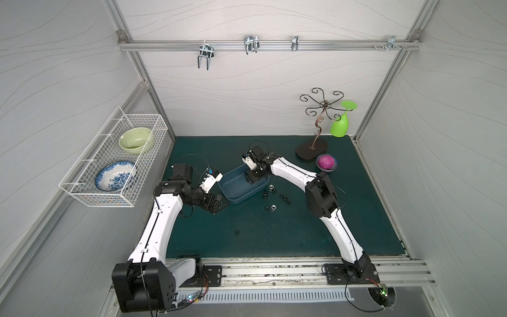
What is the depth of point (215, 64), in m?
0.88
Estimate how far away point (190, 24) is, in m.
0.78
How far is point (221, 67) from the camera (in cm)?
89.6
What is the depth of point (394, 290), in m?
0.72
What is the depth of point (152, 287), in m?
0.39
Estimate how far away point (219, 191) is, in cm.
93.4
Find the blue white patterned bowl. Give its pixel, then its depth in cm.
(114, 176), 65.2 cm
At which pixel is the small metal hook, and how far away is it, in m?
(294, 45), 0.790 m
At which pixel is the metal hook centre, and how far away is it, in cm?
(252, 45), 76.7 cm
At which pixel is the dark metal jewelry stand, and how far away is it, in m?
(307, 153), 1.136 m
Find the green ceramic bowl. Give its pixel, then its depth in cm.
(133, 141), 73.2 cm
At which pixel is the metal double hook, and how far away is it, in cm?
(206, 50), 79.8 cm
